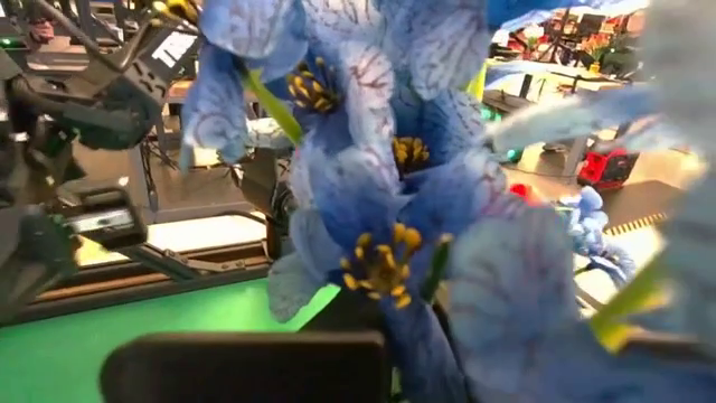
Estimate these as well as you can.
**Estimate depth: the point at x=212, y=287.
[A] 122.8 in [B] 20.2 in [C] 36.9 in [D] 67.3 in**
[B]

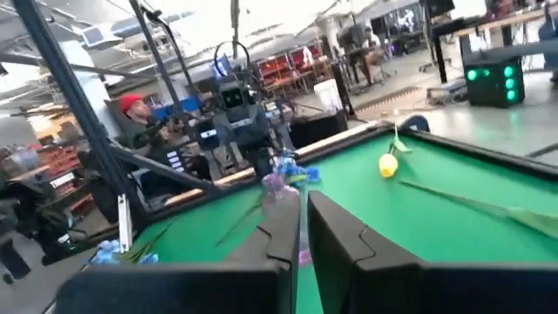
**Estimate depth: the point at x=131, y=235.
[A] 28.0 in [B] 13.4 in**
[A]

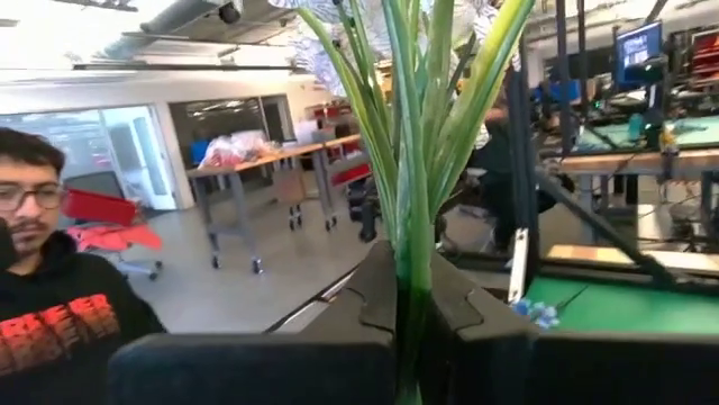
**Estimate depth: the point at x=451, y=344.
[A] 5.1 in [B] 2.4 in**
[B]

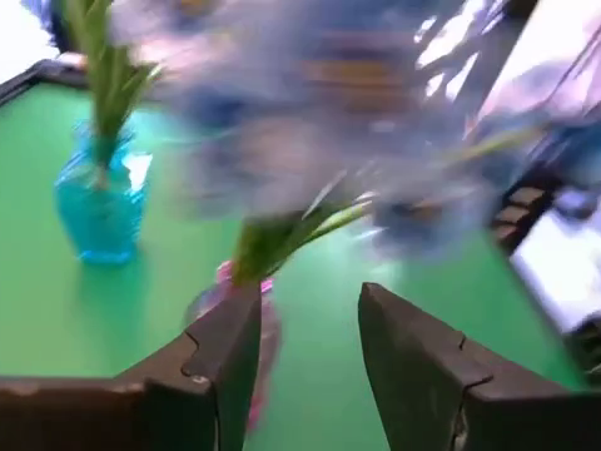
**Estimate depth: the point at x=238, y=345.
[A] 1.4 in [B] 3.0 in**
[B]

